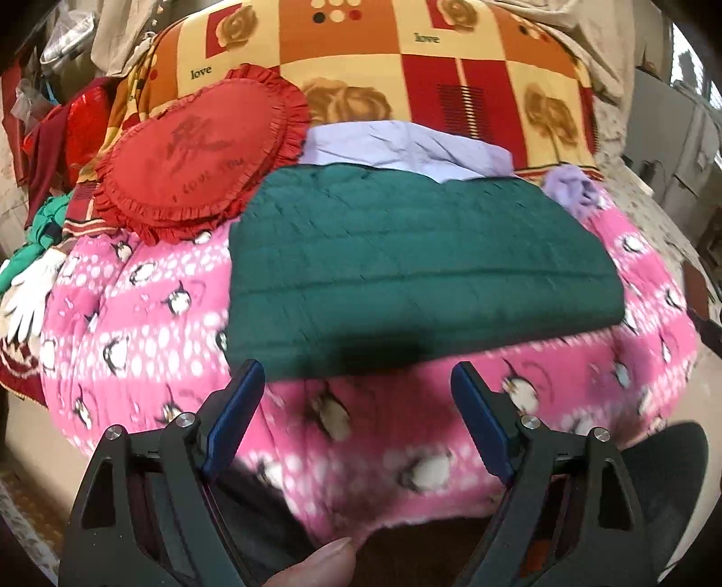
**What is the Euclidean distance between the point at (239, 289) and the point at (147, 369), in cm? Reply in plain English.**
The point at (147, 369) lies at a distance from the point at (239, 289) of about 15.8 centimeters.

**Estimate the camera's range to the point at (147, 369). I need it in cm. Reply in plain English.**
Along the camera's viewing axis, the point at (147, 369) is 23.3 centimeters out.

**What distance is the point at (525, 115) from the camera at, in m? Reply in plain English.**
The point at (525, 115) has a depth from the camera of 0.465 meters.

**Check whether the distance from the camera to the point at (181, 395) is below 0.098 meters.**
Nope.

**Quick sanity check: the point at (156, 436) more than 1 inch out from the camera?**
Yep.

